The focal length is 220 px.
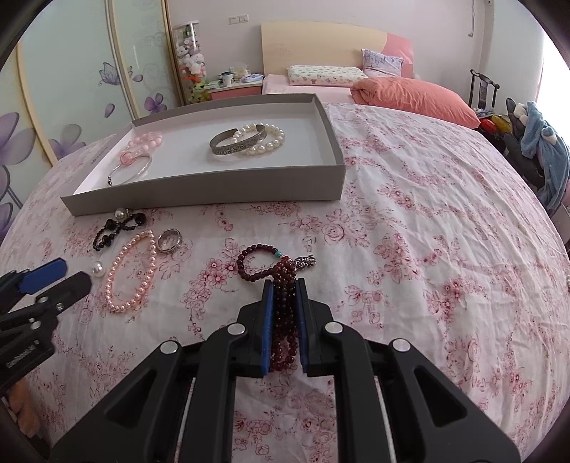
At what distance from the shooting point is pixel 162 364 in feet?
0.174

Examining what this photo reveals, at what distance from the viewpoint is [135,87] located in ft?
3.418

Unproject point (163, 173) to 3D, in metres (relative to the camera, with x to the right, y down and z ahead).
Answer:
(-0.136, -0.064, 0.215)

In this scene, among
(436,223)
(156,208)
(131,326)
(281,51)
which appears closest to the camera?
(131,326)

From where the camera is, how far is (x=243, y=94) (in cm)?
156.8

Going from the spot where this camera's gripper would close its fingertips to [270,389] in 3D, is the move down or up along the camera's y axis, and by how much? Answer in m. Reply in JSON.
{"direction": "down", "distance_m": 0.044}

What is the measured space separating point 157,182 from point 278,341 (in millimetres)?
147

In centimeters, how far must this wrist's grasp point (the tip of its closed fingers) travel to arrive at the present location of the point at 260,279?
1.8

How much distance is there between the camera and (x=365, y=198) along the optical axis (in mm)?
175

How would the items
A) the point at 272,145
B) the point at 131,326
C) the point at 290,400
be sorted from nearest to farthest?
the point at 290,400
the point at 131,326
the point at 272,145

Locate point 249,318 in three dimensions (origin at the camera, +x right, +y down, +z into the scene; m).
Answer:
(-0.015, 0.036, 0.085)

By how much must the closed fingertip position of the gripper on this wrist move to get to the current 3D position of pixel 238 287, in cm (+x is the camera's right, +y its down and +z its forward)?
(-2.9, -0.2, 0.1)

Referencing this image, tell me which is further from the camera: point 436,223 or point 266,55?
point 266,55

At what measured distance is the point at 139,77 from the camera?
1051 mm

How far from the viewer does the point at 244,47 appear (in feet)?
4.821

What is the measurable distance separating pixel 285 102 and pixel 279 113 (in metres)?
0.021

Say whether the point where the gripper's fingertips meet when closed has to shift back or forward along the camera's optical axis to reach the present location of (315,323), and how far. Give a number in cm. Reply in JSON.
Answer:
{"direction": "back", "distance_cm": 4.9}

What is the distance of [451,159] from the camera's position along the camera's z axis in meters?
0.226

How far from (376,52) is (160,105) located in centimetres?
196.7

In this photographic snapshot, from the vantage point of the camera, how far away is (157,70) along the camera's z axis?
4.092 feet

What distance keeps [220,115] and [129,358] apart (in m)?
0.326

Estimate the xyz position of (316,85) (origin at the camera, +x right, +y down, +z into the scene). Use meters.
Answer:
(0.245, -1.110, 1.396)

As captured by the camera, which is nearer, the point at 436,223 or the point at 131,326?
the point at 131,326

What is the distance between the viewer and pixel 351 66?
1.551 m

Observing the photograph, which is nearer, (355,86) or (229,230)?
(229,230)

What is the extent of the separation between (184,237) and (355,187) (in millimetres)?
148

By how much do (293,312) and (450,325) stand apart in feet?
0.339
